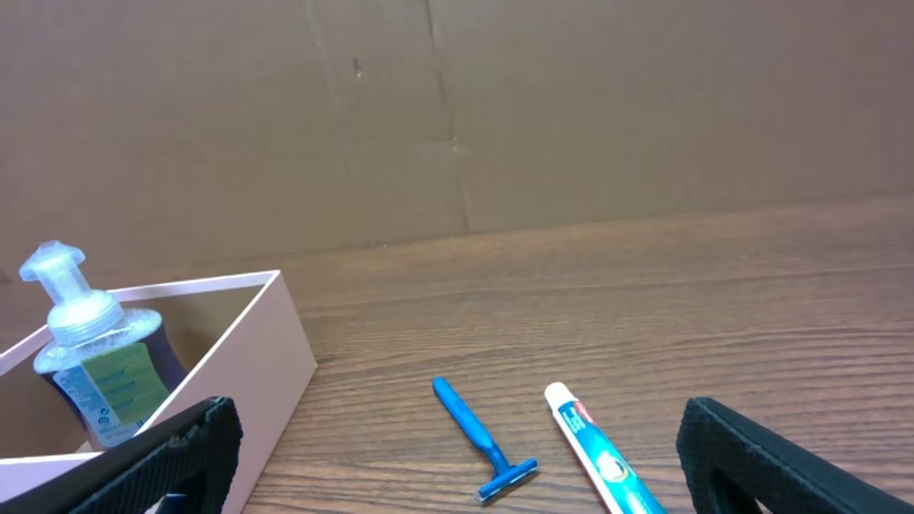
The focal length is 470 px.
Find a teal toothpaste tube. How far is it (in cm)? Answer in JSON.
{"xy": [623, 491], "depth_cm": 25.0}
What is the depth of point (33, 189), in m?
0.70
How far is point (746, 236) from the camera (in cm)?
51.1
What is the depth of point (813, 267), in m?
0.44
